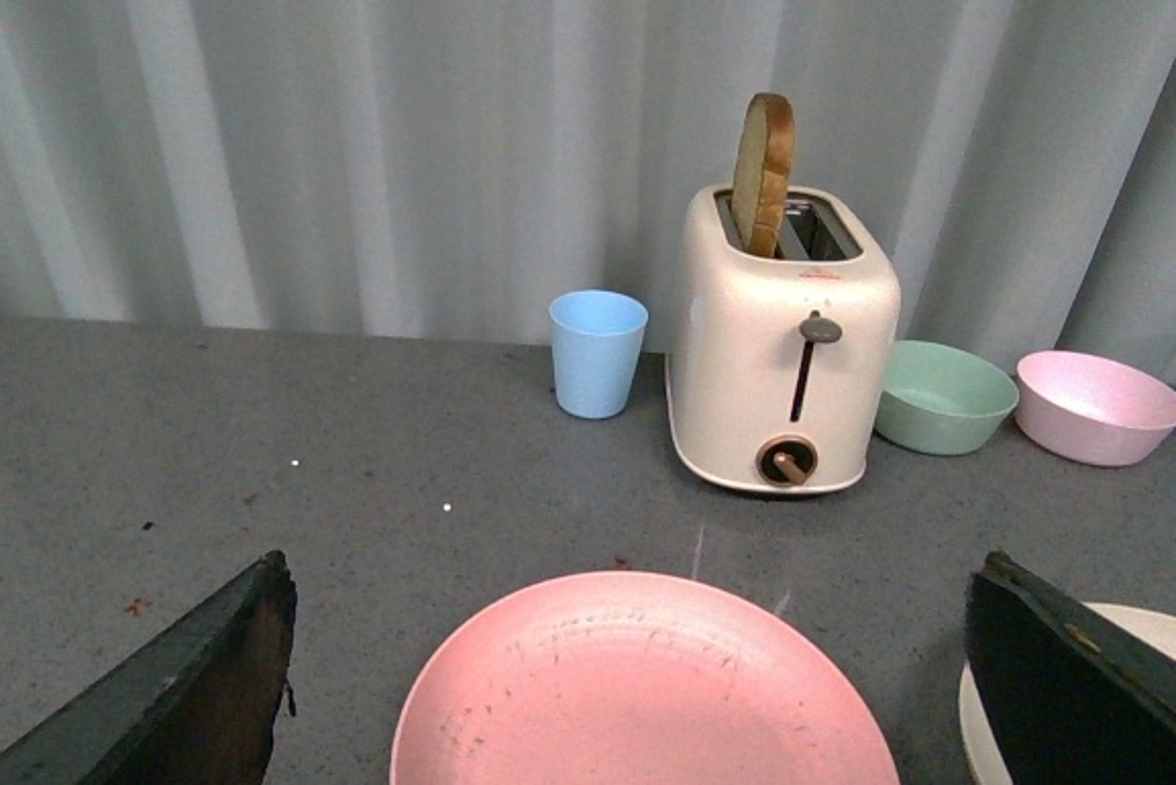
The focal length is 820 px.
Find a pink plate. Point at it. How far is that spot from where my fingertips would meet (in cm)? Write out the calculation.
Where the fingertips would meet: at (624, 583), depth ≈ 10.2 cm
Pink plate: at (620, 730), depth ≈ 40.5 cm
Forward = object depth - fingertip depth = 40.5 - 10.2 = 30.3 cm
Right of the fingertips ≈ 2.5 cm
Down from the fingertips ≈ 13.8 cm
Distance = √(forward² + right² + down²) = √(30.3² + 2.5² + 13.8²) = 33.4 cm
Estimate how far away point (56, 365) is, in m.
0.714
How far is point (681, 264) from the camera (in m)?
0.612
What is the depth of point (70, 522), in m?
0.530
